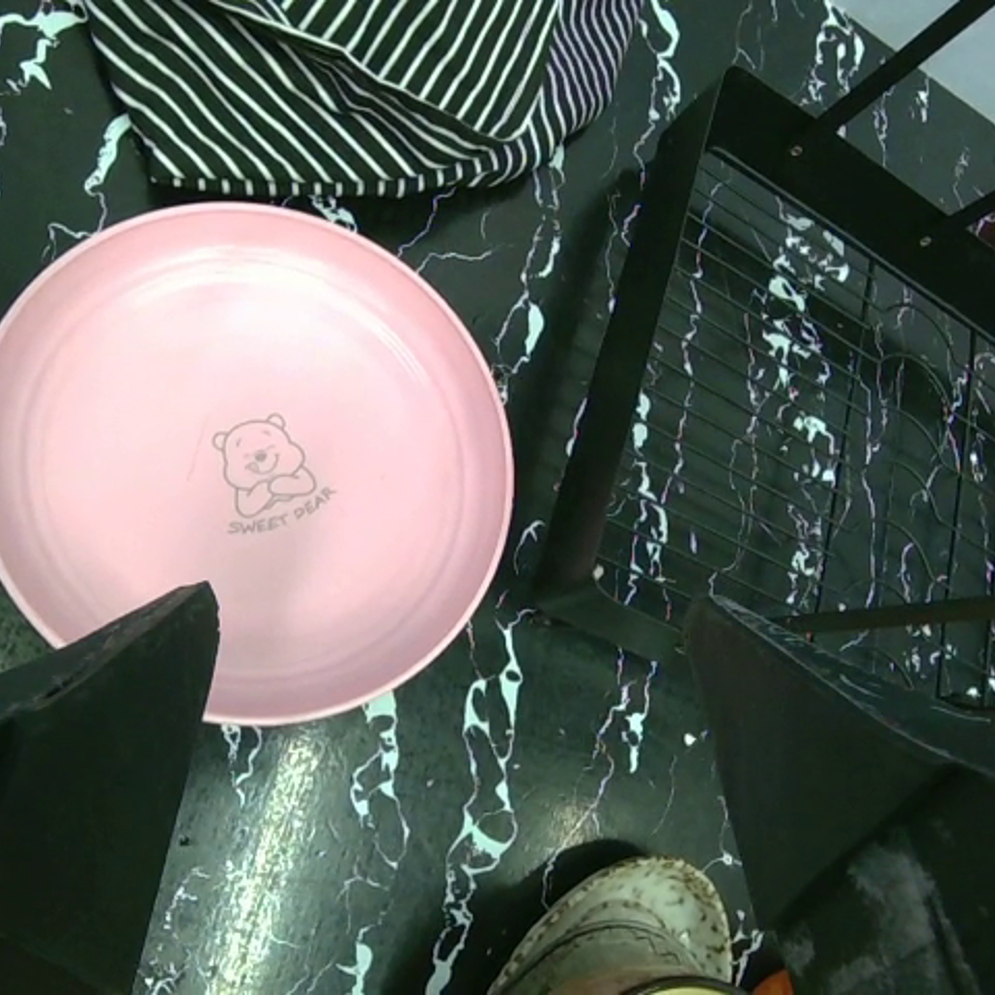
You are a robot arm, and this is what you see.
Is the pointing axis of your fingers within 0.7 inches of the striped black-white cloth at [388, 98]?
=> nope
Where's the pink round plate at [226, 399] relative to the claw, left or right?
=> left
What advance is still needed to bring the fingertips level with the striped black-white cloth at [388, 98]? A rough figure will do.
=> approx. 25 centimeters
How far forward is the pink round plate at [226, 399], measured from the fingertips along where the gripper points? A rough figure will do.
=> approx. 16 centimeters
